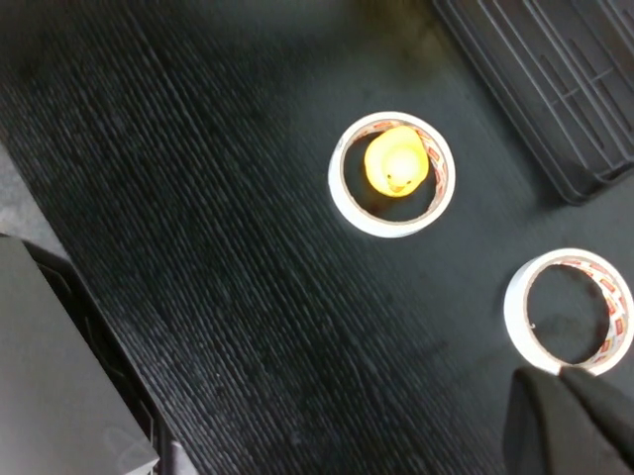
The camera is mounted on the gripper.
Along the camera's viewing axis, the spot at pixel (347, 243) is 0.46 meters out.
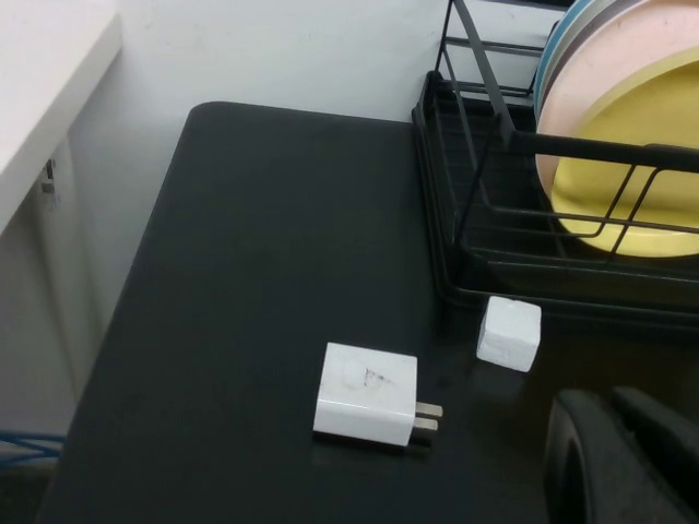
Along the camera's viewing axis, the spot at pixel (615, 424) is 0.10 meters out.
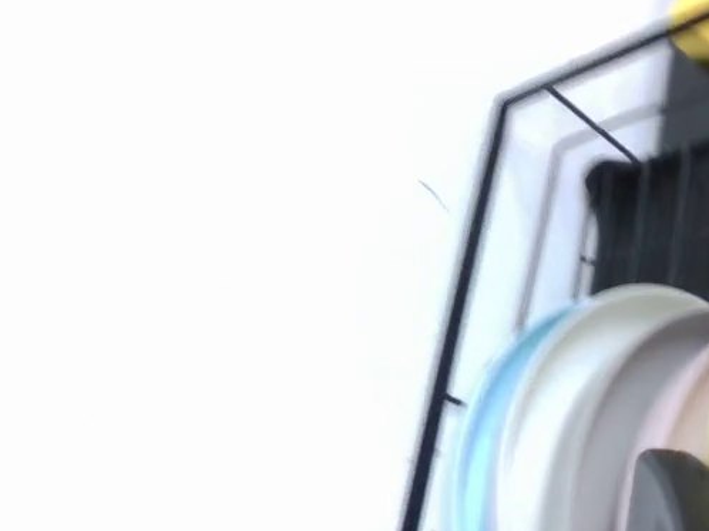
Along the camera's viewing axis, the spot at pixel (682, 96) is 0.65 meters out.
